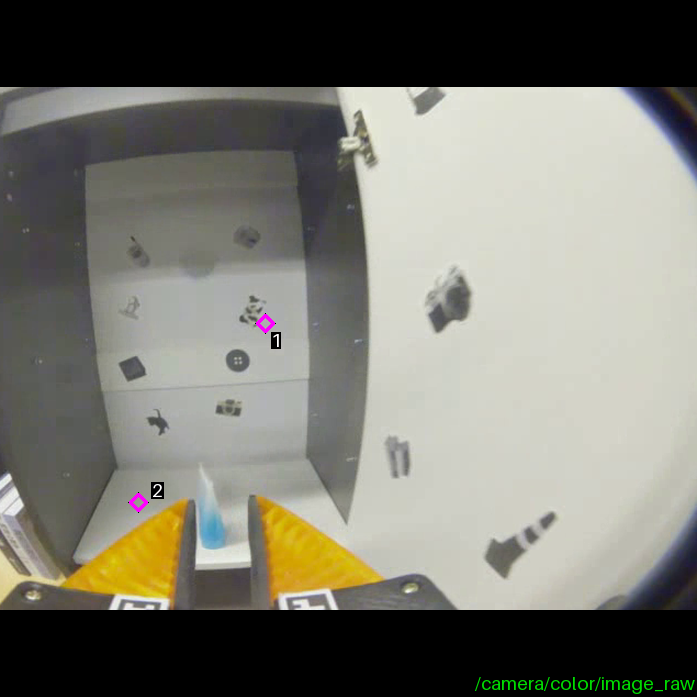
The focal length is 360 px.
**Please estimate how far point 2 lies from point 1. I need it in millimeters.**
379

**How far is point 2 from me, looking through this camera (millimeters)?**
412

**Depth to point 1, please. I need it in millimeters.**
567

